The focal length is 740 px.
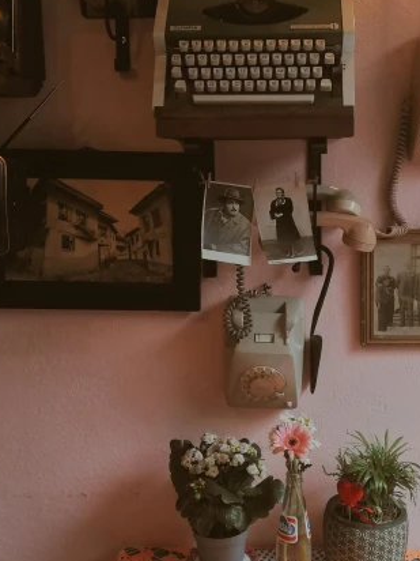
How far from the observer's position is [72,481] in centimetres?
162

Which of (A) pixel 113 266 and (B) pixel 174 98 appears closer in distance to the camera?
(B) pixel 174 98

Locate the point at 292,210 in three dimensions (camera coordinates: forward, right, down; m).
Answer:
(1.39, 0.16, -0.13)

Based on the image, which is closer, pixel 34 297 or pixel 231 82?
pixel 231 82

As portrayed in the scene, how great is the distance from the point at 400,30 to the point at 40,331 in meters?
0.94

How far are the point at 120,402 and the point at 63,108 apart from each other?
611 millimetres

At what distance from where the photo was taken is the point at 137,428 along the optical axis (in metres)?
1.58

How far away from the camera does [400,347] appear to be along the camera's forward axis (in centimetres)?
149

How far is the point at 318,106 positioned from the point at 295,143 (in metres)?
0.24

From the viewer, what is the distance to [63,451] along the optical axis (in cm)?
161

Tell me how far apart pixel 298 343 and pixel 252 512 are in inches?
12.8

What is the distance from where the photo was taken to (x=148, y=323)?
1.54 metres

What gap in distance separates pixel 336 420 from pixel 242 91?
27.9 inches

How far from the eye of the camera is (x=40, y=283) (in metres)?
1.52

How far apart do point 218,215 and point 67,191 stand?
32 centimetres

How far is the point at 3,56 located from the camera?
4.20 ft

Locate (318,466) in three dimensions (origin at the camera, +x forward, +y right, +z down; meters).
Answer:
(1.55, 0.23, 0.39)

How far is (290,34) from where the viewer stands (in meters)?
1.20

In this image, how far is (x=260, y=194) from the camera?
1.40 metres

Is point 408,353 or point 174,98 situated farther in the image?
point 408,353

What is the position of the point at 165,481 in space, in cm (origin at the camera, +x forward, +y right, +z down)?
(160, -9, 43)
